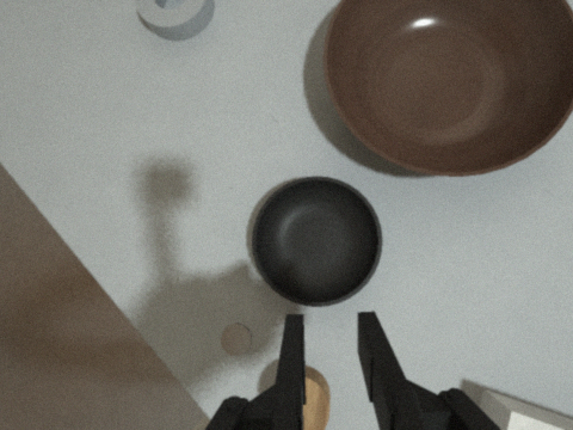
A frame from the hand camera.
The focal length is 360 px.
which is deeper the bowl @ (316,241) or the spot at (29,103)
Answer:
The spot at (29,103)
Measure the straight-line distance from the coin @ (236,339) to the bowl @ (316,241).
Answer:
Approx. 9.8cm
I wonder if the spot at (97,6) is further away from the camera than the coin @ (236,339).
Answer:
Yes
